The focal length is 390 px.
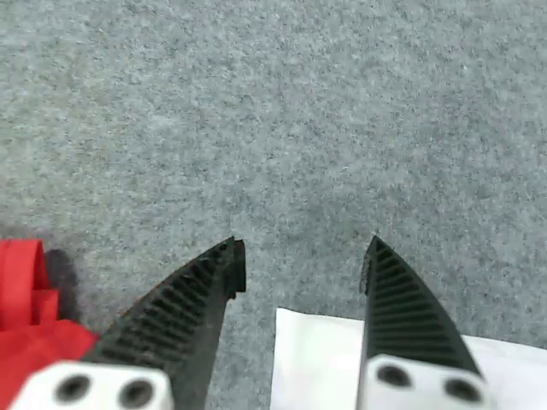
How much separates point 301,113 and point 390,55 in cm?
6.4

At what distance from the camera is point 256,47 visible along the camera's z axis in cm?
21.3

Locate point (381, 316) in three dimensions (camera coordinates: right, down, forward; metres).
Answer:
(0.028, 0.029, 0.096)

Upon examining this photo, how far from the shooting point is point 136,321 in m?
0.093

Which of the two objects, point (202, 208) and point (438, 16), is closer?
point (202, 208)

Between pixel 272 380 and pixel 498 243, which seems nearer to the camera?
pixel 272 380

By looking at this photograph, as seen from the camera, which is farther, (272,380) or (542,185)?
(542,185)

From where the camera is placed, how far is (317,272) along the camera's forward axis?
0.627 ft

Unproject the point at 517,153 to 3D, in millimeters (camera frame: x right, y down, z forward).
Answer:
(138, -26, 217)

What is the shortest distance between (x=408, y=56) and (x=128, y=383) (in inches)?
8.48

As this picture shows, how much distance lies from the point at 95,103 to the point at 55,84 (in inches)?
0.90

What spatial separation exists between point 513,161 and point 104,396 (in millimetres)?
227

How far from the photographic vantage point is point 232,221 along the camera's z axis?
0.632 feet

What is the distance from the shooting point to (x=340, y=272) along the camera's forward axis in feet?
0.631

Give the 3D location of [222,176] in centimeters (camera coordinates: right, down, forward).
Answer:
(-2.4, -1.2, 19.7)

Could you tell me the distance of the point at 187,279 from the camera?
0.365 feet

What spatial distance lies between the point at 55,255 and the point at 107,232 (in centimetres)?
2.5

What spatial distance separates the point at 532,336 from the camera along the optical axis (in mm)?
196

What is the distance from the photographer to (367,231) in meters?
0.198

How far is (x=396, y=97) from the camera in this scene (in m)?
0.215

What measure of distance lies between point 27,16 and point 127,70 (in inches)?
2.44
